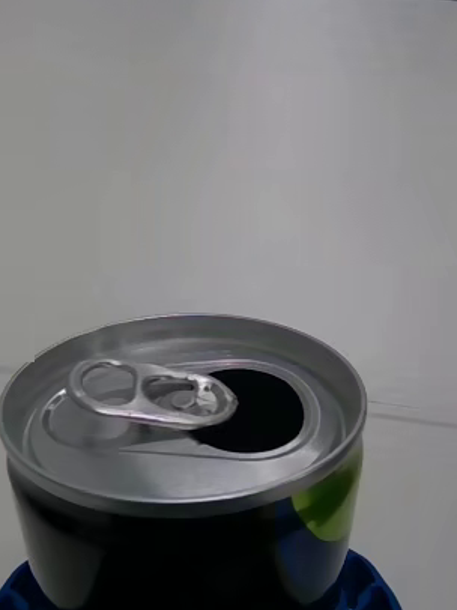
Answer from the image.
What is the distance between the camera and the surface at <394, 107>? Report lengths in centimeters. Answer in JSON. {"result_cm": 47.0}
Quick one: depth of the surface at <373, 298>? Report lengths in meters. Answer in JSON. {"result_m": 0.301}
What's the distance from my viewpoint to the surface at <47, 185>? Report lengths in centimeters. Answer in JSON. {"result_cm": 35.9}
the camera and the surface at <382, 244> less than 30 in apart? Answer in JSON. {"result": true}
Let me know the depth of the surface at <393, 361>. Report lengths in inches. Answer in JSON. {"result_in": 10.6}
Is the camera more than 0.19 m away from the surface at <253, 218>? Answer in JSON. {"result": true}
